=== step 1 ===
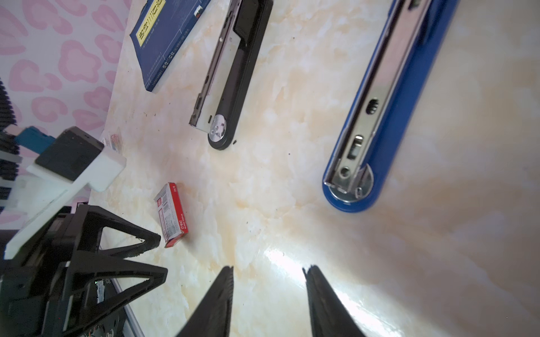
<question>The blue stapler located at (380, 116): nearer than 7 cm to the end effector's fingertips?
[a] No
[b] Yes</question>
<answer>[a] No</answer>
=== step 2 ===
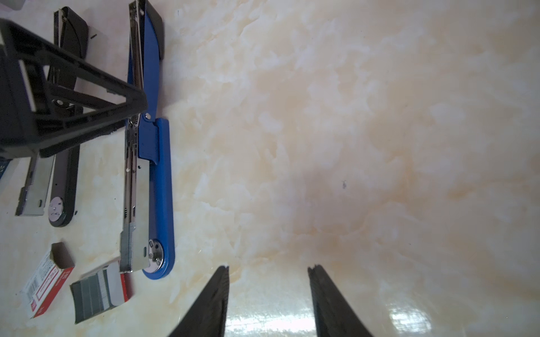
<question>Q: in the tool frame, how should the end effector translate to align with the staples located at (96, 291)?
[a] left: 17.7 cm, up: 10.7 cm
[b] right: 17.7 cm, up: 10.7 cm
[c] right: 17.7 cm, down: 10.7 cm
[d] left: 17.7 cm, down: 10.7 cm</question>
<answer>[d] left: 17.7 cm, down: 10.7 cm</answer>
